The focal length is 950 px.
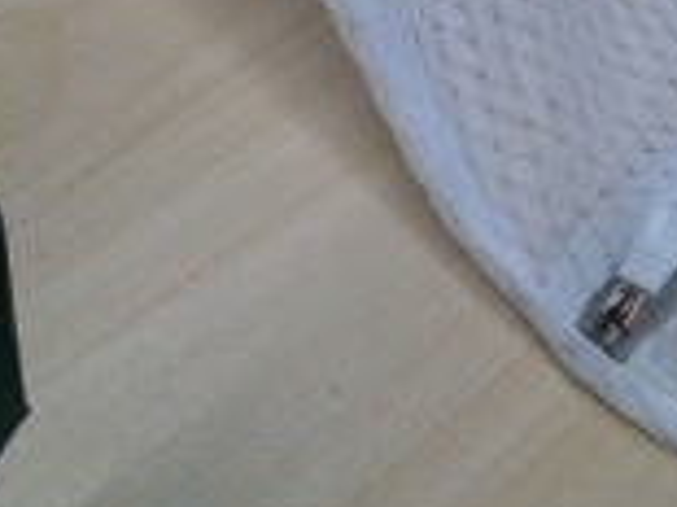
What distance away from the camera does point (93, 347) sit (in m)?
0.16

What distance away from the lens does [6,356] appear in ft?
0.31

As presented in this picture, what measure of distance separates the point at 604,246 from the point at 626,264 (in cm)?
1.1

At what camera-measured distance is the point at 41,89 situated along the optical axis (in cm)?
17.6

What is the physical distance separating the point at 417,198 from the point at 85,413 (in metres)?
0.07

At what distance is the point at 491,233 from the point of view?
179 millimetres

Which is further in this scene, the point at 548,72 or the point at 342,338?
the point at 548,72

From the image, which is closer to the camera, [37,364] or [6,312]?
[6,312]

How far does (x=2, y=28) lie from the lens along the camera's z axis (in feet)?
0.59

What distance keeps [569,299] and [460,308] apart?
20 mm

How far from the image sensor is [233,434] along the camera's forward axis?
6.13 inches

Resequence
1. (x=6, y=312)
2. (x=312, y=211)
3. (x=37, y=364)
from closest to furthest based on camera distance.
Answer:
(x=6, y=312), (x=37, y=364), (x=312, y=211)

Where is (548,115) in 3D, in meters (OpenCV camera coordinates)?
(0.043, -0.028, 0.194)

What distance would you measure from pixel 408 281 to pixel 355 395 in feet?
0.08

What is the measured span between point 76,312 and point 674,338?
10.6cm

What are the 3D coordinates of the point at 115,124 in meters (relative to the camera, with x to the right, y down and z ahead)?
(-0.042, -0.024, 0.176)

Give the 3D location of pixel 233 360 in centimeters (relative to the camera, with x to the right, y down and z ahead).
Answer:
(-1.8, 1.8, 16.1)

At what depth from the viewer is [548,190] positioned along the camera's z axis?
18.7cm

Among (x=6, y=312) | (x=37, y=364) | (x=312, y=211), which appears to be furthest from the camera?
(x=312, y=211)

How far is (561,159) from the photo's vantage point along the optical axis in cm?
19.0

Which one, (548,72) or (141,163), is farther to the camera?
(548,72)

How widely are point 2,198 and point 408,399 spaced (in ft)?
0.26

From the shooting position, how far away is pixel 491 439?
0.16 m
